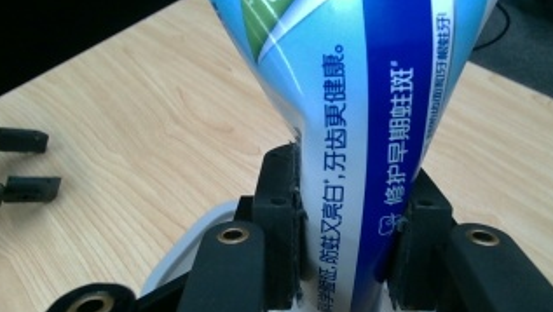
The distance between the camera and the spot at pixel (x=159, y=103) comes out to 41.8 centimeters.
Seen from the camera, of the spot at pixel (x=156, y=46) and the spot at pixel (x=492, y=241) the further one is the spot at pixel (x=156, y=46).
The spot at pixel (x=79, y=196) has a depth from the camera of 35.5 centimeters.
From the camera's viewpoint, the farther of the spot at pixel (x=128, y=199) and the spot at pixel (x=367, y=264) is the spot at pixel (x=128, y=199).
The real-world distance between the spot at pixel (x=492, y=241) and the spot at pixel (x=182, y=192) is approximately 30.0 centimeters.
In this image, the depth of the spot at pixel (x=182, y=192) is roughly 34.2 centimeters.
